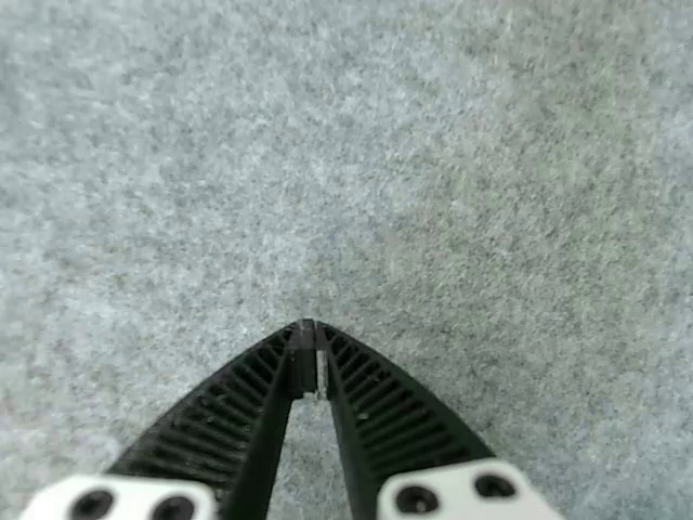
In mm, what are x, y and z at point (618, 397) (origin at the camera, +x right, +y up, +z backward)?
(85, -43, -148)

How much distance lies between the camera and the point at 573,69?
5.34 inches

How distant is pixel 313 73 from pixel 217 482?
9.6 cm

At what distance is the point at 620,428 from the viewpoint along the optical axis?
0.491 feet

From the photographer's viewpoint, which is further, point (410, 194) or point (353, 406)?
point (410, 194)

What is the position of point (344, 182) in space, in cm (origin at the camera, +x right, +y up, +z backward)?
(0.3, 1.9, -13.2)

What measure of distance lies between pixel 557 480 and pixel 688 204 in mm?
90

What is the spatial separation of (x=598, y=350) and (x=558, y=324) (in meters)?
0.015

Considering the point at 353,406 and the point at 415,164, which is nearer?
the point at 353,406

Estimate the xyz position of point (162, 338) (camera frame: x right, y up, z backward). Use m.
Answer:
(-0.045, -0.022, -0.130)

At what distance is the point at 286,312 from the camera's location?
13.4cm

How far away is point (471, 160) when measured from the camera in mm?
136

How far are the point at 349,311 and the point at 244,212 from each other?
39 millimetres

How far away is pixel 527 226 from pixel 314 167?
63 millimetres

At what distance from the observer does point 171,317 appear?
12.9 centimetres

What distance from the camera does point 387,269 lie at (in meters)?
0.137

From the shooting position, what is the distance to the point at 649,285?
14.3cm

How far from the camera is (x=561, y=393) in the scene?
0.146 metres

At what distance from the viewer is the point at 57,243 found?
0.122 m
